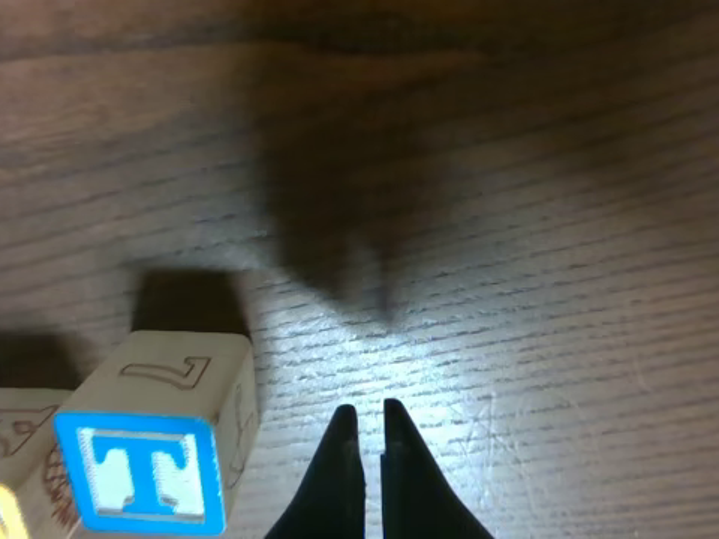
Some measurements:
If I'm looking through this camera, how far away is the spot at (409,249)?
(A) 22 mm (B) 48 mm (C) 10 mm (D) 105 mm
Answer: (D)
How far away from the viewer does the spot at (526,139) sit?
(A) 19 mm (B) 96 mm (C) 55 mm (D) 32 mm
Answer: (B)
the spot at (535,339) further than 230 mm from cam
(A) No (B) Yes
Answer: (A)
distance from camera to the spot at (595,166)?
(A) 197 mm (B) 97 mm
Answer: (B)
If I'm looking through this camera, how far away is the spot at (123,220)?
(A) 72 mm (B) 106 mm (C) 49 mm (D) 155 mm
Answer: (B)
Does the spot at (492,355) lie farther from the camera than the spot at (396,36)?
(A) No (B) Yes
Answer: (B)
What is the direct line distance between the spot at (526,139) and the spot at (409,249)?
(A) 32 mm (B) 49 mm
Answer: (A)
